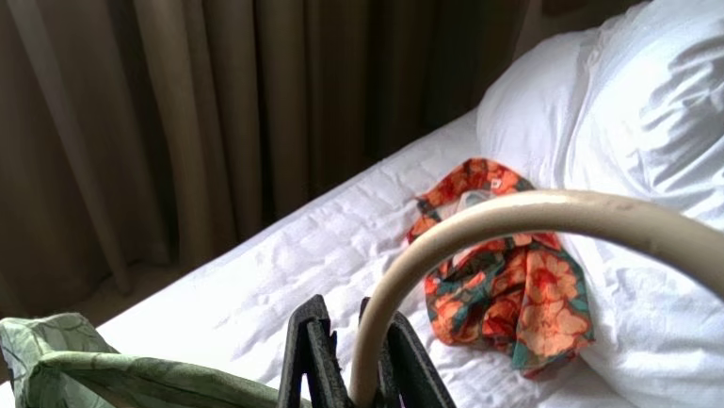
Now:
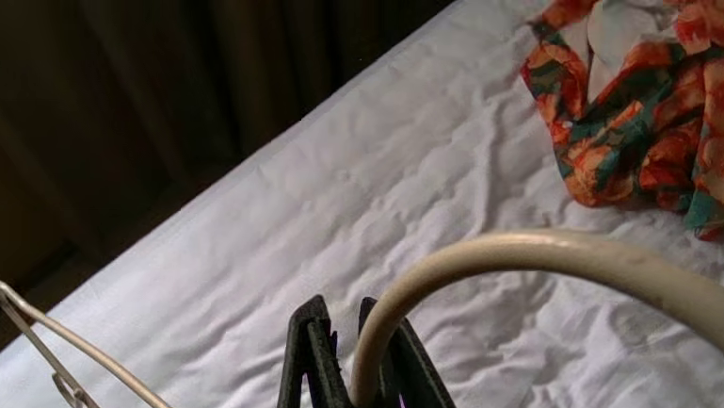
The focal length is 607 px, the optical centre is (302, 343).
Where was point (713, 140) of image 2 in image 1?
[530, 307]
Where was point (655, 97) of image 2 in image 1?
[494, 271]
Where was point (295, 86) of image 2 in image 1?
[232, 208]
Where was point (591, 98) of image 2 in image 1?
[454, 263]
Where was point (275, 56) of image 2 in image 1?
[217, 183]
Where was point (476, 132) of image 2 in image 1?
[370, 277]
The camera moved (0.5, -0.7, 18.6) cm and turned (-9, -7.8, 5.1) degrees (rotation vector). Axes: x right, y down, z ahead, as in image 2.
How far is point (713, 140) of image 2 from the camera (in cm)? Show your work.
In image 1: (530, 307)
Lens distortion: too large to triangulate
Depth by eye ≈ 64.7 cm
